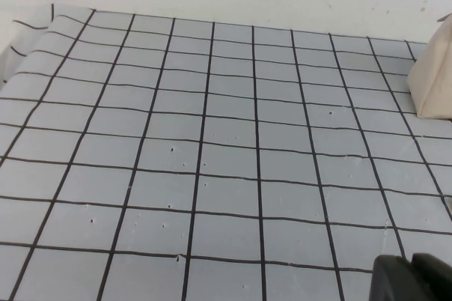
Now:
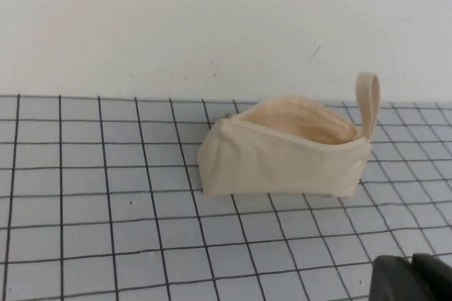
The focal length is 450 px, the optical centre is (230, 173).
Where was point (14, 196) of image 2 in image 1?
[209, 93]
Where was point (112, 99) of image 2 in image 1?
[305, 32]
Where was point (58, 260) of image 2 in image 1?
[254, 149]
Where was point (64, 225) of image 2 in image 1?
[259, 121]
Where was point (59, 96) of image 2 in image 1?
[252, 26]
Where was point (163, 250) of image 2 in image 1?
[372, 158]
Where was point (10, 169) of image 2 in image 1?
[205, 73]
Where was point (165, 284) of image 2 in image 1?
[379, 189]
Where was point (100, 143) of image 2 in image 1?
[294, 64]
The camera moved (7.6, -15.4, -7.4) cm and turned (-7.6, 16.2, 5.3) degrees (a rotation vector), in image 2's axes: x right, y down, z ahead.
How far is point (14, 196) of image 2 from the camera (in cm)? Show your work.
In image 1: (209, 93)
Lens distortion: small
With the camera's turn undone = (209, 93) rotated by (7.6, -16.2, -5.3) degrees = (62, 31)
Disparity in y = 31 − 196 = -165 px
Pixels from centre = 31 − 173 = -142 px
Depth = (focal length × move down − pixels from centre × move ahead) / disparity = (450 × (-15.4) − (-142) × (-7.4)) / (-165) = (-6930 − 1050.8) / (-165) = -7980.8 / (-165) = 48.4 cm
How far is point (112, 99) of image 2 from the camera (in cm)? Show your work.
In image 1: (305, 32)
Lens distortion: small
With the camera's turn undone = (305, 32) rotated by (7.6, -16.2, -5.3) degrees = (160, -37)
Disparity in y = -37 − 99 = -136 px
Pixels from centre = -37 − 173 = -210 px
Depth = (focal length × move down − pixels from centre × move ahead) / disparity = (450 × (-15.4) − (-210) × (-7.4)) / (-136) = (-6930 − 1554) / (-136) = -8484 / (-136) = 62.4 cm
